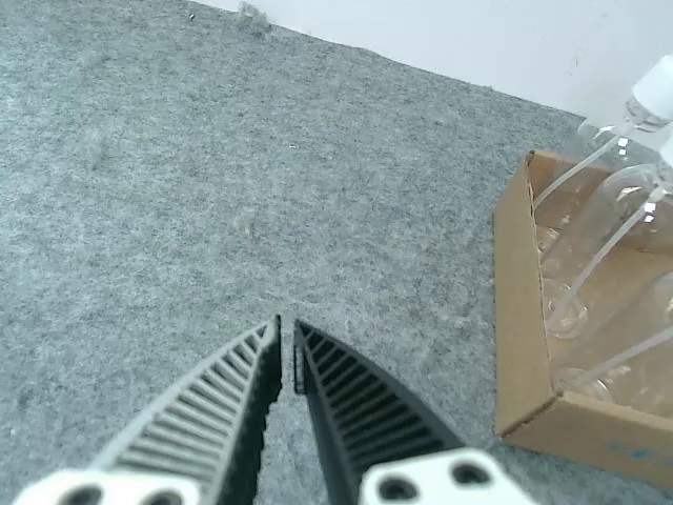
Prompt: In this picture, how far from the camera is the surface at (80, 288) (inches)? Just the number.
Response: 12.3

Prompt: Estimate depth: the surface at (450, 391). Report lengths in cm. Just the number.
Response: 32.7

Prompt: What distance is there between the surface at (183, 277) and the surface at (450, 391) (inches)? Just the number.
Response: 7.8

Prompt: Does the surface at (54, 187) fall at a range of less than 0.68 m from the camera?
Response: Yep

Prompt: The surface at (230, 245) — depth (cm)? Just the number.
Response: 34.7

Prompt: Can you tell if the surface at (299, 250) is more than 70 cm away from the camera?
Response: Nope

